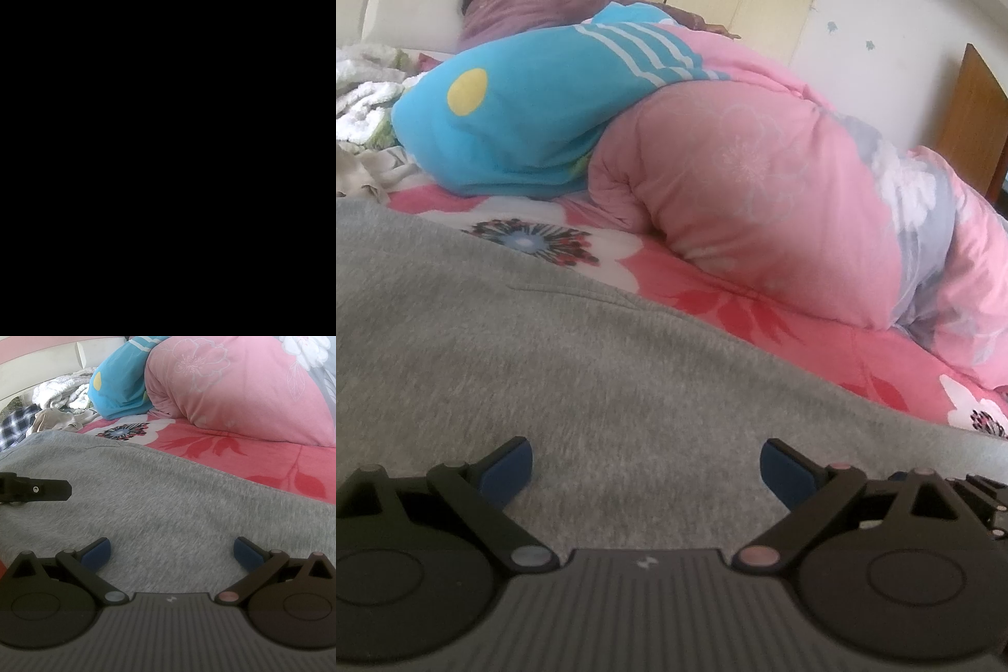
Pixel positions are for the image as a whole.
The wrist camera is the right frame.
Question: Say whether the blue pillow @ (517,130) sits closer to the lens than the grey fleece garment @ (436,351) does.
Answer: no

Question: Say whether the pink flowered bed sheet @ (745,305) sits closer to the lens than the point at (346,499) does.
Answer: no

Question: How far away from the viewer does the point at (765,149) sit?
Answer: The camera sees the point at (765,149) at a depth of 33.7 cm.

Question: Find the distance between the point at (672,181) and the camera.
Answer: Relative to the camera, the point at (672,181) sits at a depth of 35.8 cm.

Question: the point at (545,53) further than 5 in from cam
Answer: yes

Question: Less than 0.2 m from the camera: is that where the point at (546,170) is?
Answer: no

